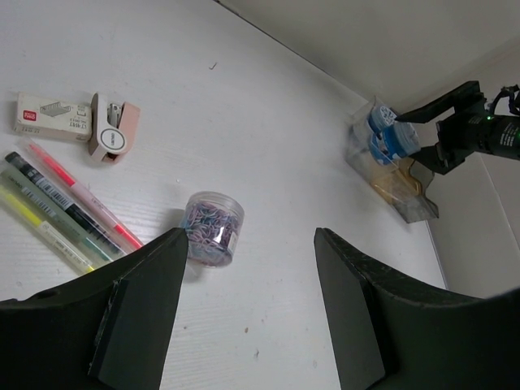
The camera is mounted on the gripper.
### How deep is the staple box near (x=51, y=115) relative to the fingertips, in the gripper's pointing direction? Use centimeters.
13.8cm

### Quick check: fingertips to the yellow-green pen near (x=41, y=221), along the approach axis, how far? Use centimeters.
5.7cm

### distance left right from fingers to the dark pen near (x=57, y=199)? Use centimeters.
Left by 15.6cm

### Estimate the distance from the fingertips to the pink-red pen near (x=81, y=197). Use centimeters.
18.5cm

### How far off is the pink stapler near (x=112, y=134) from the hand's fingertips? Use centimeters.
19.6cm

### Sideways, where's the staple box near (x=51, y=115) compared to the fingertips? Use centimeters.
Left by 16.9cm

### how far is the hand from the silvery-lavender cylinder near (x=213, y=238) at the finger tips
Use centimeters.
14.1cm

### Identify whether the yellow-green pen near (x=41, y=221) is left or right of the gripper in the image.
Left

